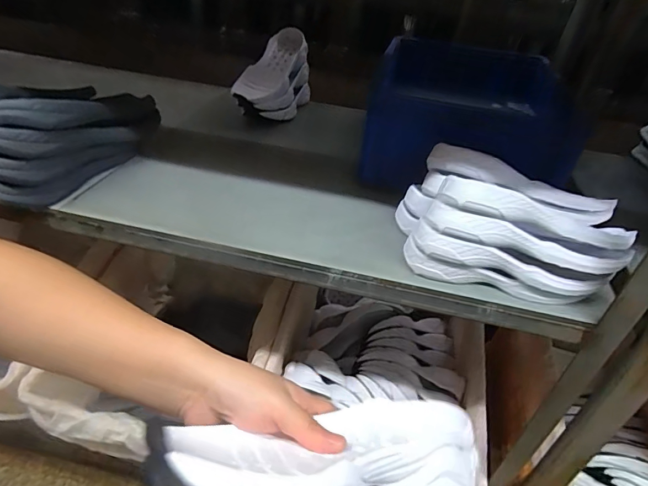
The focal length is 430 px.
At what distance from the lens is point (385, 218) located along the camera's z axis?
0.685m

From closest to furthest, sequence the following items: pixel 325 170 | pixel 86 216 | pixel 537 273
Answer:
pixel 537 273, pixel 86 216, pixel 325 170

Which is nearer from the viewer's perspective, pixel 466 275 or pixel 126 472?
pixel 466 275

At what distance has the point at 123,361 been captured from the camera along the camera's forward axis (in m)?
0.310

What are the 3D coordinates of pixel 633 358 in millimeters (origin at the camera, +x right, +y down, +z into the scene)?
(403, 150, 543)

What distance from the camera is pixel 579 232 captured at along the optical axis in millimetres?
495

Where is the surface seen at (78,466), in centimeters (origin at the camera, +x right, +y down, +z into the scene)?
(-68.6, 62.8, 121.7)

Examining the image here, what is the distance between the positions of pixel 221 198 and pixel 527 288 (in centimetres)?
48.0

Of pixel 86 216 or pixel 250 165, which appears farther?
pixel 250 165

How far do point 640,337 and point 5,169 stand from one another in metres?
0.855

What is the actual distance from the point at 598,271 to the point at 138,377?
0.502 metres

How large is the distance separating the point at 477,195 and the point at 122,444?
0.789m

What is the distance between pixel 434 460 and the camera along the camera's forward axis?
0.971 feet

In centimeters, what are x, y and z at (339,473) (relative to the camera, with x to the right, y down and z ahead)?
(0.9, 13.0, 24.1)

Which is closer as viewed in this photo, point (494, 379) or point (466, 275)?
point (466, 275)

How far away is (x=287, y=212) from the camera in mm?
677

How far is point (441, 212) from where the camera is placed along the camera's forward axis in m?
0.530

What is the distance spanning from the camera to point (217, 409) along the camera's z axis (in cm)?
30.3

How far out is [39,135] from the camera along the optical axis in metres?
0.578

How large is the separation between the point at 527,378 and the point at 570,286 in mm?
843

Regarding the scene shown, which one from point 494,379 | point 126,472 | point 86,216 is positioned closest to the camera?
point 86,216

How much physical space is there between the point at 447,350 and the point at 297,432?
2.945 ft

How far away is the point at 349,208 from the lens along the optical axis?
0.708 m
